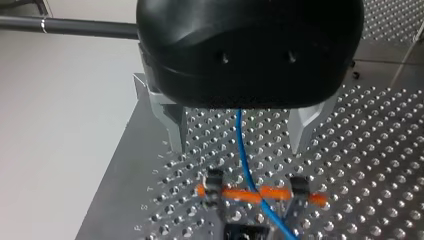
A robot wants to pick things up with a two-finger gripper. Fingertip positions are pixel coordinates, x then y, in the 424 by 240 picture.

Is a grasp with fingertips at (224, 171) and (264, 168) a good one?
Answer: Yes

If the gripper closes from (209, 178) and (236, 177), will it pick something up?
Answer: No

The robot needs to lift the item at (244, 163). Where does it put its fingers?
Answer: [[229, 160], [255, 159]]

